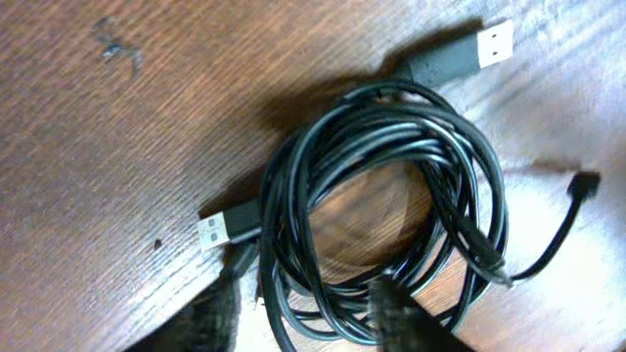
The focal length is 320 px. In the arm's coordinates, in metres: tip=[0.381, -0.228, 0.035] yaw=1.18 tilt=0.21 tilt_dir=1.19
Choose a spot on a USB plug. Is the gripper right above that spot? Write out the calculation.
USB plug: at (493, 44)
Spot straight below the gripper: (303, 260)
Gap right in the image ~ 0.075 m
Gap up in the image ~ 0.065 m
Image right, in the arm's axes = (cos(yaw), sin(yaw)) = (cos(1.18), sin(1.18)) = (0.381, 0.925)
Image up, in the arm's axes = (-sin(yaw), cos(yaw)) = (-0.925, 0.381)
Move = gap right * image right + gap up * image up = 0.075 * (0.381, 0.925) + 0.065 * (-0.925, 0.381) = (-0.032, 0.094) m
Goal = tip + move = (0.381, -0.228) + (-0.032, 0.094) = (0.349, -0.134) m
Distance to move = sqrt((-0.032)**2 + 0.094**2) = 0.099 m
Lined up (within 0.02 m)? 0.099 >= 0.02, so no
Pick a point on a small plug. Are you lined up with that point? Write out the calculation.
Small plug: at (585, 183)
Spot straight below the gripper: (303, 260)
Gap right in the image ~ 0.151 m
Gap up in the image ~ -0.001 m
Image right, in the arm's axes = (cos(yaw), sin(yaw)) = (cos(1.18), sin(1.18)) = (0.381, 0.925)
Image up, in the arm's axes = (-sin(yaw), cos(yaw)) = (-0.925, 0.381)
Move = gap right * image right + gap up * image up = 0.151 * (0.381, 0.925) + (-0.001) * (-0.925, 0.381) = (0.058, 0.139) m
Goal = tip + move = (0.381, -0.228) + (0.058, 0.139) = (0.439, -0.089) m
Distance to move = sqrt(0.058**2 + 0.139**2) = 0.151 m
Lined up (within 0.02 m)? 0.151 >= 0.02, so no
